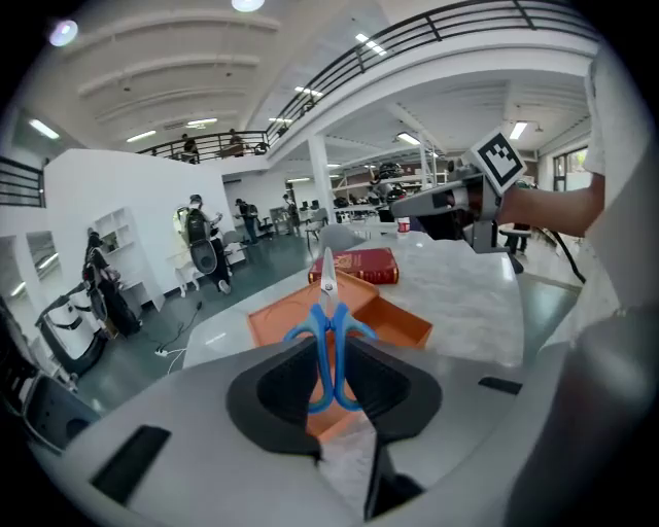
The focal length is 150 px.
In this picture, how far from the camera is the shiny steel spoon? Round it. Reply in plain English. The camera can't see the shiny steel spoon from here.
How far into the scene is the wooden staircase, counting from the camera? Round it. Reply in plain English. This photo doesn't show any wooden staircase.
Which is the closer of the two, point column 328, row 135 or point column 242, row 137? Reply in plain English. Point column 328, row 135 is in front.
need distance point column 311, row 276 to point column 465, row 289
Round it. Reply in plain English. About 0.4 m apart.
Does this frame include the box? Yes.
